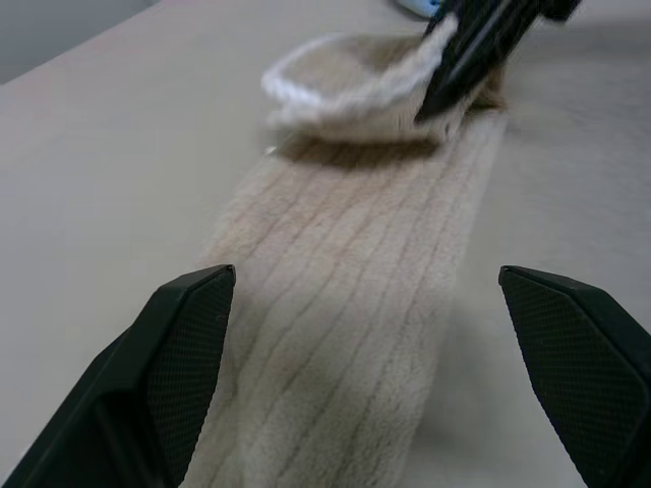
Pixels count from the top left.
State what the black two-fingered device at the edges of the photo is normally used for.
Gripping and picking up objects
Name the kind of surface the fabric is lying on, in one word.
Table
I want to know how far the strip @ (345, 305) is from the camera. (in millimetres) Roughly is fine. Reply in plain English.
From where the picture was taken, the strip @ (345, 305) is about 131 mm away.
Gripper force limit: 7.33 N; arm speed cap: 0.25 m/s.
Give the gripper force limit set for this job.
7.33 N
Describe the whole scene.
A long piece of beige, ribbed fabric lies on a pale, plain surface, with its far end folded up and held by a black gripper. Two dark, textured gripper fingers come in from the left and right edges of the photo. A small bit of a light blue object shows at the top edge.
